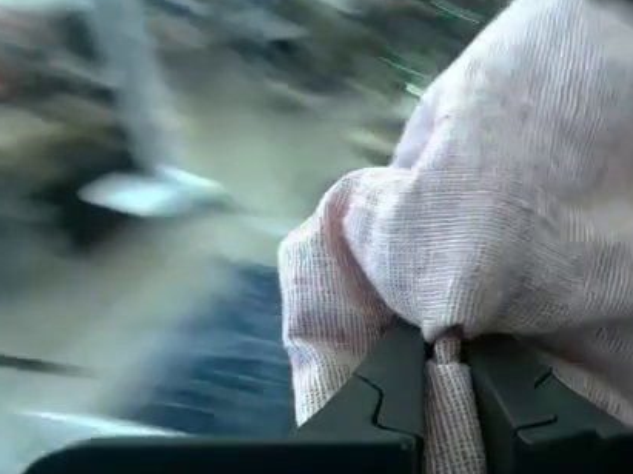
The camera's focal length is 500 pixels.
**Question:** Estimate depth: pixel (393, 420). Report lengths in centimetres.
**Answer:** 6.0

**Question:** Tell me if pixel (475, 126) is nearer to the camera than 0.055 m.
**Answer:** No

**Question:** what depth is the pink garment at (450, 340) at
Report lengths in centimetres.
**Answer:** 8.6

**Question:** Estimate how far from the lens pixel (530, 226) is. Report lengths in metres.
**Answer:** 0.090

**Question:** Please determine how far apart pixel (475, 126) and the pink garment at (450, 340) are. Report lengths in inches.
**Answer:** 1.8

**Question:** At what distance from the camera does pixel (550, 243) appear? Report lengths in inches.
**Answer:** 3.5

